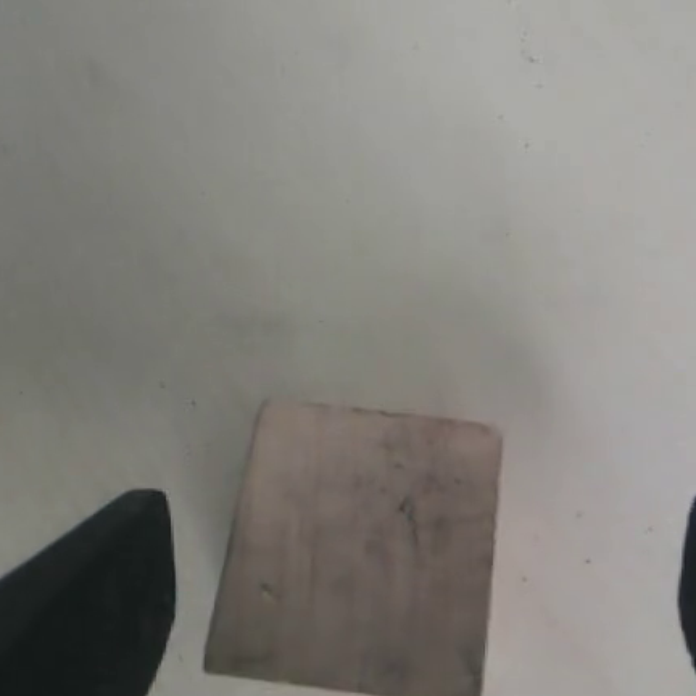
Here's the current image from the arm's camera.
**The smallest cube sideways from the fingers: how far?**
left by 0.4 inches

